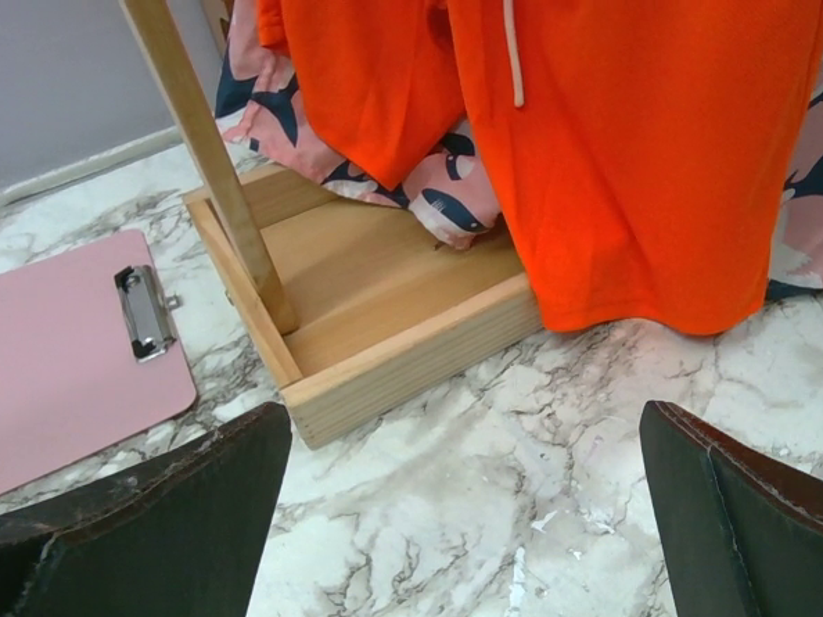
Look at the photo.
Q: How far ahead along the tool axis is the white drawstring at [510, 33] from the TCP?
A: Roughly 27.9 cm ahead of the tips.
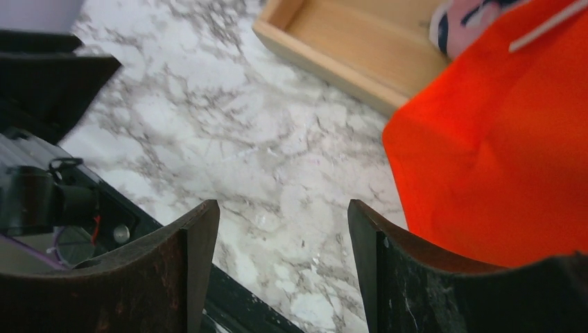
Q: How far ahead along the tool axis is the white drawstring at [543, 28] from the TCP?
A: Roughly 14.3 cm ahead of the tips.
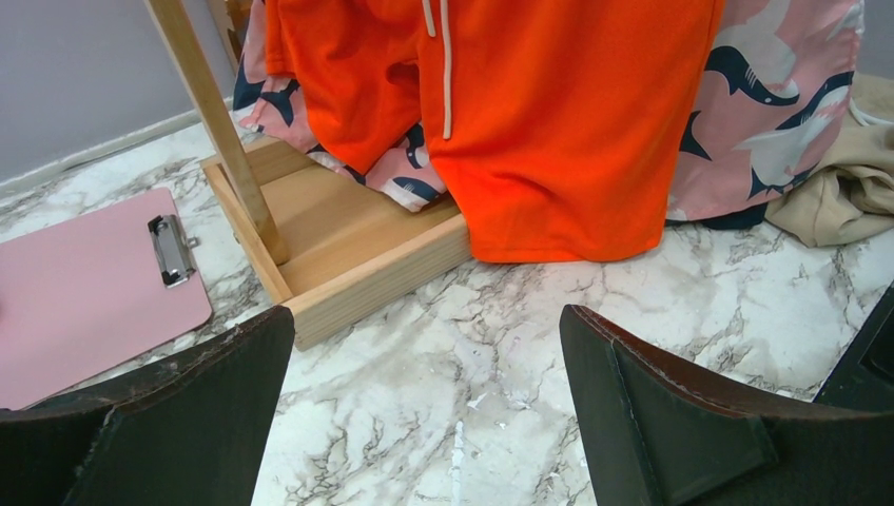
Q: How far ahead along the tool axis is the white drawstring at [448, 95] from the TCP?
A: Roughly 31.1 cm ahead of the tips.
